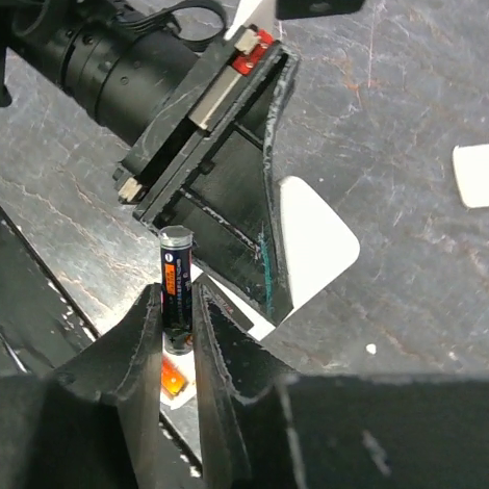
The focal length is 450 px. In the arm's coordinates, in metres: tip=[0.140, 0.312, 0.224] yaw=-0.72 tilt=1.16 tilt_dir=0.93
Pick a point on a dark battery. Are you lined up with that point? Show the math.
Dark battery: pixel (176, 237)
Going straight down, the gripper lands at: (177, 293)
Gap right in the image ~ 0.004 m
Gap up in the image ~ 0.013 m
Image right, in the arm's axes = (cos(yaw), sin(yaw)) = (cos(-0.72), sin(-0.72)) = (0.752, -0.659)
Image up, in the arm's axes = (-sin(yaw), cos(yaw)) = (0.659, 0.752)
Move = gap right * image right + gap up * image up = 0.004 * (0.752, -0.659) + 0.013 * (0.659, 0.752) = (0.012, 0.007) m
Goal = tip + move = (0.140, 0.312) + (0.012, 0.007) = (0.152, 0.319) m
Length of the move = sqrt(0.012**2 + 0.007**2) = 0.014 m
Lined up (within 0.02 m)? 0.014 < 0.02, so yes
